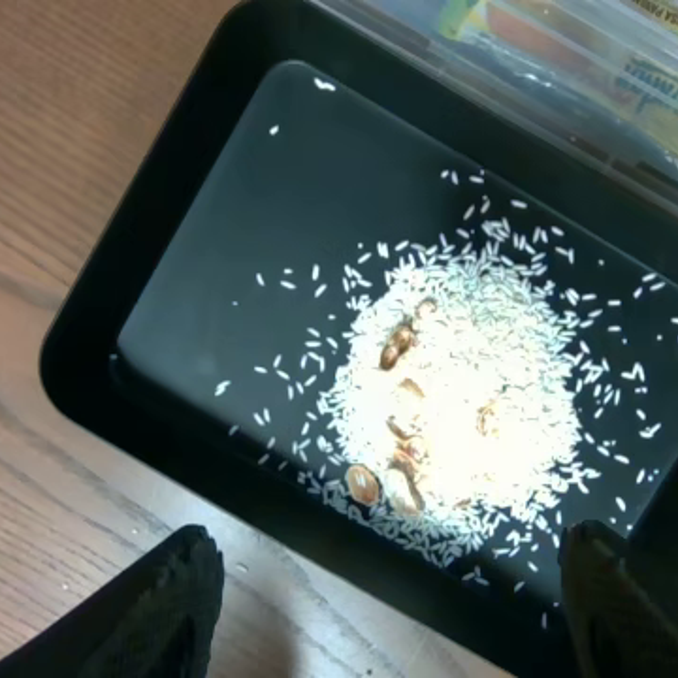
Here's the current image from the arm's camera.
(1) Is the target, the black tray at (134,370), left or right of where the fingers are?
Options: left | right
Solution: left
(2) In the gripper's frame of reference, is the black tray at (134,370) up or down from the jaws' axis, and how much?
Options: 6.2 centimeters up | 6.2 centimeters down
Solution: 6.2 centimeters down
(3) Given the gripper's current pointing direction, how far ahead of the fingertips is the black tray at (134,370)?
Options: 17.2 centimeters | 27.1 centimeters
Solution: 17.2 centimeters
